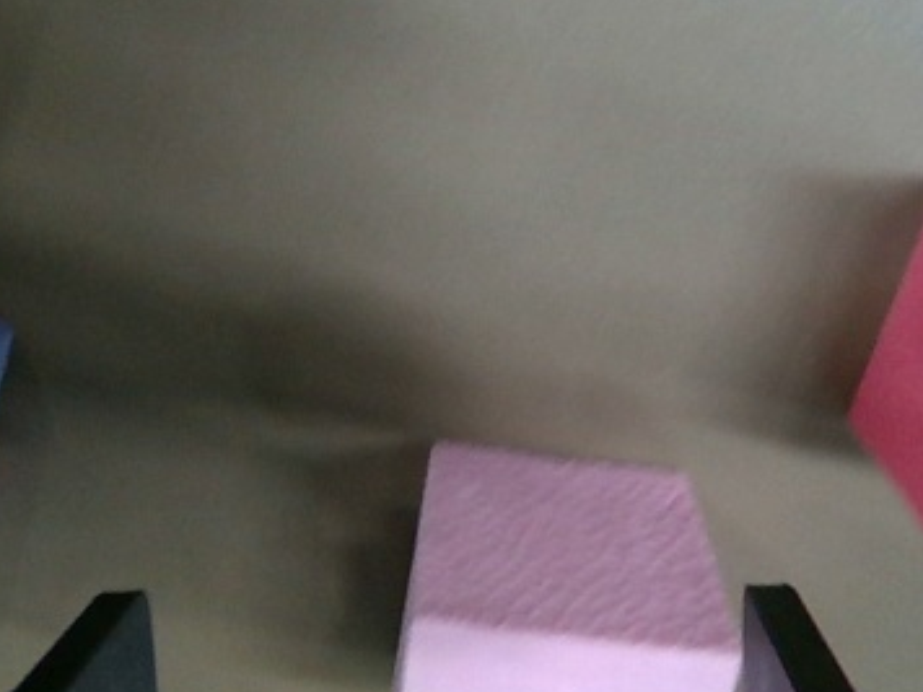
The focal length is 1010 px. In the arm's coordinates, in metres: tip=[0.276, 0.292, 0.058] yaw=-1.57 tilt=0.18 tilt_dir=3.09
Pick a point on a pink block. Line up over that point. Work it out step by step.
Pink block: at (563, 672)
Where the gripper would land: (468, 418)
Offset right in the picture ≈ 0.019 m
Offset up in the picture ≈ -0.016 m
Picture right, in the arm's axes = (cos(yaw), sin(yaw)) = (cos(-1.57), sin(-1.57)) = (0.001, -1.000)
Picture up, in the arm's axes = (-sin(yaw), cos(yaw)) = (1.000, 0.001)
Move = offset right · picture right + offset up · picture up = 0.019 · (0.001, -1.000) + (-0.016) · (1.000, 0.001) = (-0.016, -0.019) m
Goal = tip + move = (0.276, 0.292) + (-0.016, -0.019) = (0.260, 0.273) m
Length of the move = √((-0.016)² + (-0.019)²) = 0.025 m
Lined up before the move (within 0.02 m)? 0.025 ≥ 0.02, so no
